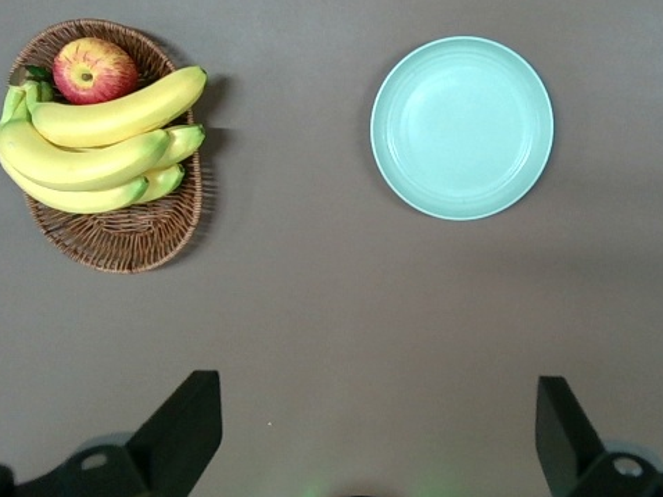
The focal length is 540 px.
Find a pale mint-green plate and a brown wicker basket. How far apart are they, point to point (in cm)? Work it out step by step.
Pale mint-green plate: at (463, 129), depth ≈ 60.3 cm
Brown wicker basket: at (119, 242), depth ≈ 62.7 cm
Gap in the image plane ≈ 42.1 cm
Depth gap = 62.7 − 60.3 = 2.4 cm
Total distance = √(gap in the image plane² + depth gap²) = √(42.1² + 2.4²) = 42.2 cm
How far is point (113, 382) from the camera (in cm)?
67.5
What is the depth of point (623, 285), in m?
0.640
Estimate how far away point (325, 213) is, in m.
0.628
